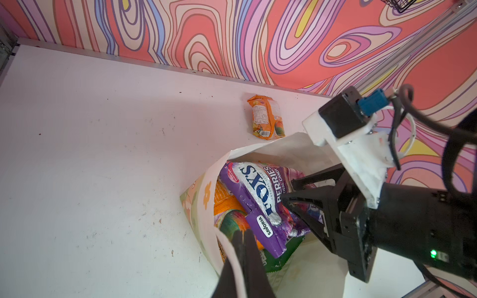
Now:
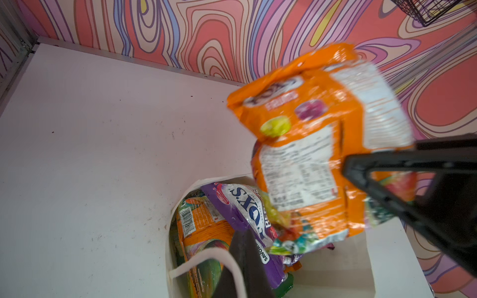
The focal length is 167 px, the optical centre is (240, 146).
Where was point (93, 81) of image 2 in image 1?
[78, 82]
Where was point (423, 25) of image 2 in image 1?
[399, 12]
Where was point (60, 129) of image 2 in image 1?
[48, 130]
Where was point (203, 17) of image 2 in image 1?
[187, 11]
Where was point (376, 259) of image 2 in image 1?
hidden
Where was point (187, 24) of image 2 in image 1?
[171, 20]
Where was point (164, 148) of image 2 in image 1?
[155, 145]
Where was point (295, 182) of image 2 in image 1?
moved
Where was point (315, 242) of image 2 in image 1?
moved
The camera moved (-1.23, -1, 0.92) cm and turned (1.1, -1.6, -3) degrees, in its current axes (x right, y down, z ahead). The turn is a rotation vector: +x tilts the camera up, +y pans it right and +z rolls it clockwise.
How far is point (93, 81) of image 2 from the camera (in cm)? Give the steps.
Match in image 1: (78, 82)
Lens distortion: small
With the camera's turn undone = (78, 82) rotated by (-1.1, 1.6, 3) degrees = (91, 79)
Parallax in x = 91 - 93 = -2 px, too small to triangulate
Depth by eye ≈ 41.1 cm
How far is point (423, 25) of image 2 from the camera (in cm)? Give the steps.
Match in image 1: (399, 12)
Lens distortion: small, but non-square pixels can throw off triangulation
Depth by eye ≈ 32.0 cm
